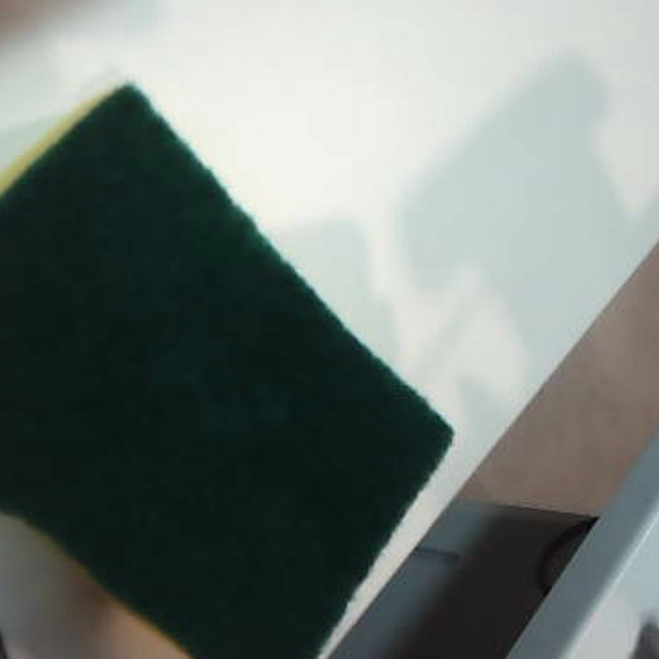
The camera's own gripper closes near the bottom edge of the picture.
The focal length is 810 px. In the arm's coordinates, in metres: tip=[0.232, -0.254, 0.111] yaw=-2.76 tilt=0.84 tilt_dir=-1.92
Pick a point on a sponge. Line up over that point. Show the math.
Sponge: pixel (100, 358)
Going straight down, the gripper lands at: (148, 566)
Offset right in the image ≈ -0.011 m
Offset up in the image ≈ 0.035 m
Image right, in the arm's axes = (cos(yaw), sin(yaw)) = (cos(-2.76), sin(-2.76)) = (-0.928, -0.372)
Image up, in the arm's axes = (-sin(yaw), cos(yaw)) = (0.372, -0.928)
Move = offset right * image right + offset up * image up = -0.011 * (-0.928, -0.372) + 0.035 * (0.372, -0.928) = (0.023, -0.028) m
Goal = tip + move = (0.232, -0.254) + (0.023, -0.028) = (0.255, -0.282) m
Length of the move = sqrt(0.023^2 + (-0.028)^2) = 0.036 m
Lined up before the move (within 0.02 m)? 0.036 >= 0.02, so no
